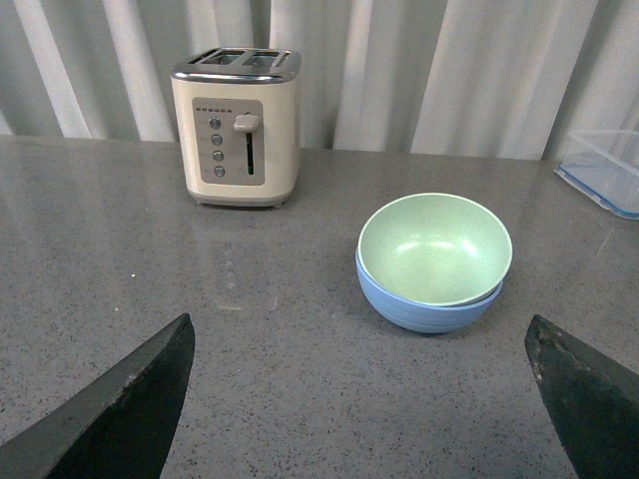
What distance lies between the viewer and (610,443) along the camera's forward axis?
0.075 m

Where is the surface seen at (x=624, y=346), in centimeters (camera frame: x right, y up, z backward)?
(27.6, -9.2, -35.8)

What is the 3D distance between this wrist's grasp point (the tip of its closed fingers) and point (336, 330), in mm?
265

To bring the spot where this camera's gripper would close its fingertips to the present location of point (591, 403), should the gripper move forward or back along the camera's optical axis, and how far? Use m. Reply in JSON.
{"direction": "back", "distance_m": 0.022}

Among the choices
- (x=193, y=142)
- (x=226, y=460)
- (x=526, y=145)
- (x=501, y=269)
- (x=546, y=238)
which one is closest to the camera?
(x=226, y=460)

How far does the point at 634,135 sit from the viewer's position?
2.378 feet

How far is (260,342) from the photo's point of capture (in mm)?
346

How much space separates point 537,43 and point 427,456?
695 millimetres

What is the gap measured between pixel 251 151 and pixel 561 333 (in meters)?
0.440

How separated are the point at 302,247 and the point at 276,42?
0.390 m

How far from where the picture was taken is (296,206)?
0.576 meters

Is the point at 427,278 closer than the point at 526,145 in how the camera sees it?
Yes

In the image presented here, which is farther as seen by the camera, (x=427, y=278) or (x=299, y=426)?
(x=427, y=278)

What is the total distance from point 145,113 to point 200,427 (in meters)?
0.645

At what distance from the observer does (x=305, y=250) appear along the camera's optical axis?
18.68 inches

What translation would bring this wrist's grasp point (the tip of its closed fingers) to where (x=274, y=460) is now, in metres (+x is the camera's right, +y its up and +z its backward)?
(-0.038, -0.119, -0.156)

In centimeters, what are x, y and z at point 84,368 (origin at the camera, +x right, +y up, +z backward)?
(-18.7, -9.8, -31.5)

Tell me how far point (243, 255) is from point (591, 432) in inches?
16.01

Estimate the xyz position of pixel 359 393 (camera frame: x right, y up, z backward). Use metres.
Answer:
(0.031, -0.114, -0.304)

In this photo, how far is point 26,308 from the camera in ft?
1.223

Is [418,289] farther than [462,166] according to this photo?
No

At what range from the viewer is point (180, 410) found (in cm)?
9.2

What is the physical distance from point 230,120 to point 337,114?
1.068 ft

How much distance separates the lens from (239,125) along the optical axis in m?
0.451

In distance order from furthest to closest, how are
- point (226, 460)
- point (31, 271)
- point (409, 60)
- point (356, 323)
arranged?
point (409, 60), point (31, 271), point (356, 323), point (226, 460)

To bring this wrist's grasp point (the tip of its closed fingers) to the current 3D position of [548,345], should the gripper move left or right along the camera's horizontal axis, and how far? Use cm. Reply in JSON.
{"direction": "right", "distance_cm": 4.4}

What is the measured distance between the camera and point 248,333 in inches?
13.97
